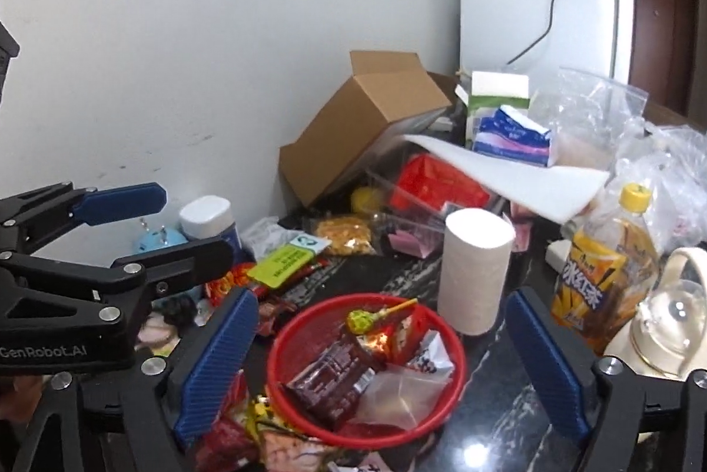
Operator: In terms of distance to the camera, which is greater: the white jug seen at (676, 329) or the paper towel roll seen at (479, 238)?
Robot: paper towel roll
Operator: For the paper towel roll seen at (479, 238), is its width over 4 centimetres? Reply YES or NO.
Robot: YES.
